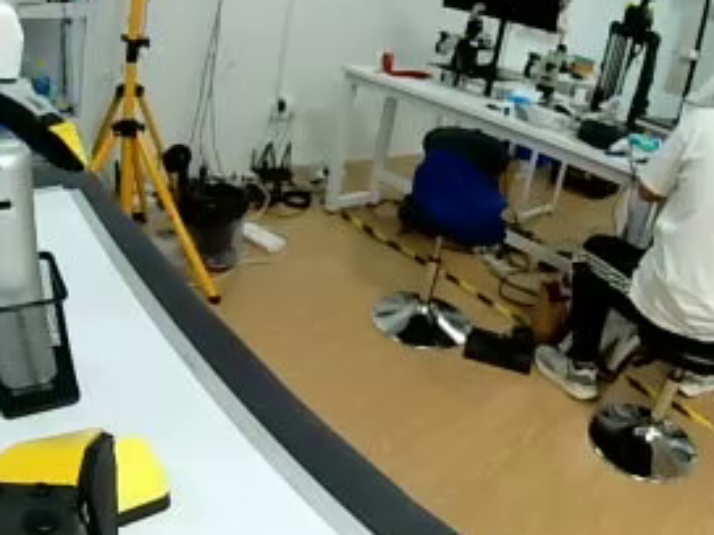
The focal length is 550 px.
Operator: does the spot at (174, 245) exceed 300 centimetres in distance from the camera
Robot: no
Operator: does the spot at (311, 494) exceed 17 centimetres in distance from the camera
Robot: yes
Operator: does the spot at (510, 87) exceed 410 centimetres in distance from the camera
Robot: no
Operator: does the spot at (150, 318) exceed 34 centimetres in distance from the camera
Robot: yes
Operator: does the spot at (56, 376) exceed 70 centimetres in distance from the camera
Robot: no
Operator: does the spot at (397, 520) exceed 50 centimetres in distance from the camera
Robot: no
